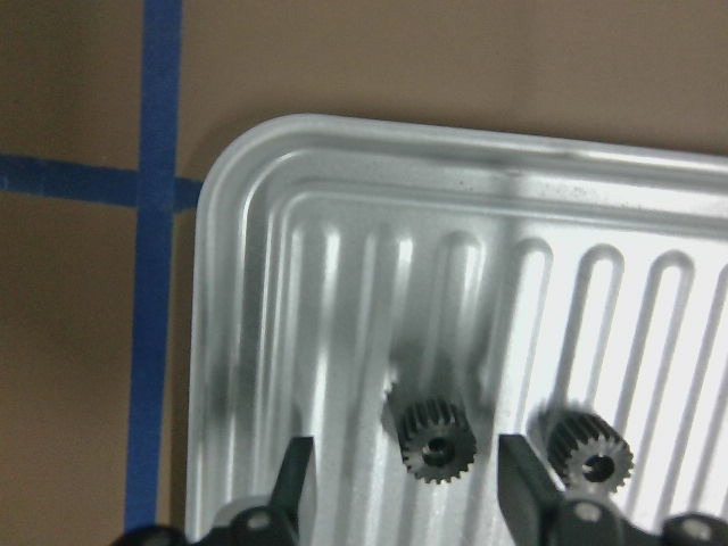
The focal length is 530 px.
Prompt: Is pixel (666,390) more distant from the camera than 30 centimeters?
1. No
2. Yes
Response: 1.

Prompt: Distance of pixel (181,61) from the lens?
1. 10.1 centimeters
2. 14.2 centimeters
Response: 2.

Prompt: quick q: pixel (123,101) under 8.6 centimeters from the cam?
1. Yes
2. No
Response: 2.

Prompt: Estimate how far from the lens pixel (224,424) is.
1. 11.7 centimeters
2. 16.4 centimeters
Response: 2.

